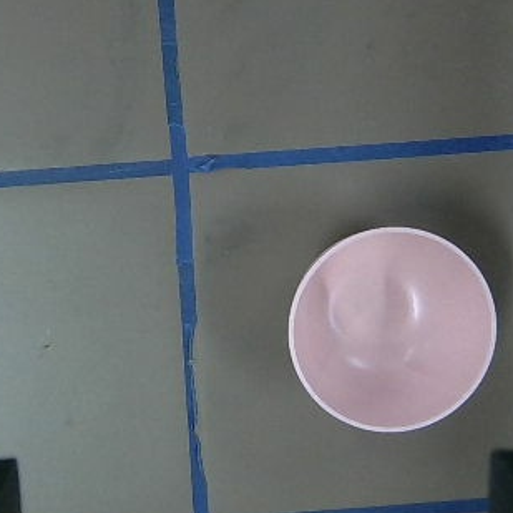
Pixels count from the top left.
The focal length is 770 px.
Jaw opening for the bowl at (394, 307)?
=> 11.6 cm.
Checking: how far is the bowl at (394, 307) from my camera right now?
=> 48.0 cm.
